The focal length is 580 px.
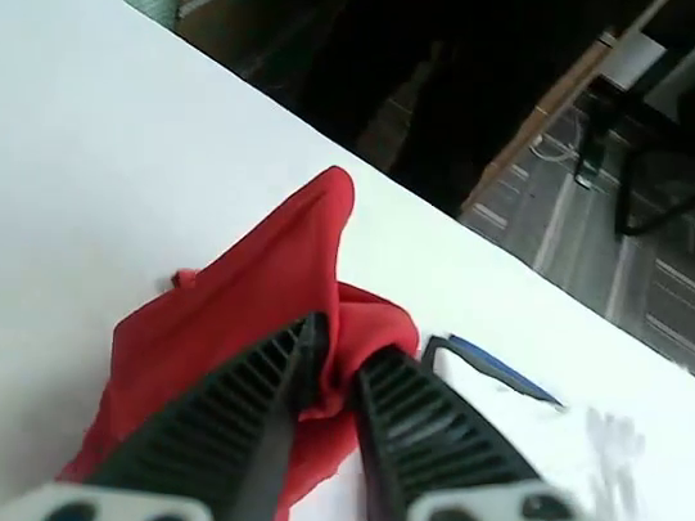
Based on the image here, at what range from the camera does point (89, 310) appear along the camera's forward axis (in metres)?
0.394

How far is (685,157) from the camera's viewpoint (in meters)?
2.025

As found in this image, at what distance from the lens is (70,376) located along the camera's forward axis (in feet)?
1.212

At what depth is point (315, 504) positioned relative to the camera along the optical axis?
0.377 metres

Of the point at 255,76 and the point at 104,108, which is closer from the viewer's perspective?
the point at 104,108

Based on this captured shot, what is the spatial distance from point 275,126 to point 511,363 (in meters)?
0.296

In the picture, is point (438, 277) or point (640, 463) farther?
point (438, 277)

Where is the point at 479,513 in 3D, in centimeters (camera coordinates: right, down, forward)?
(1.7, 3.3, 7.5)

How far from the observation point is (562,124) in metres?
1.956

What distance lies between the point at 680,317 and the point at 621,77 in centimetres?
86.9

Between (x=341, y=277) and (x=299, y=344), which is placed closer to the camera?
(x=299, y=344)

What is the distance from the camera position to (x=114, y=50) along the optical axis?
0.520 meters

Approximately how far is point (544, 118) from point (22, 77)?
1134mm

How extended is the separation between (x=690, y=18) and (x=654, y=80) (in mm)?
230

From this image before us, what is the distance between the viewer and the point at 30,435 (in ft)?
1.136

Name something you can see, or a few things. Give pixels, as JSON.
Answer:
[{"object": "red shirt", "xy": [234, 305]}]

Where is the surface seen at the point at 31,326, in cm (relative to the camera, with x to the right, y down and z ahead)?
(-20.1, 4.2, 37.7)

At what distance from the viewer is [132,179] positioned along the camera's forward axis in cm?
45.7
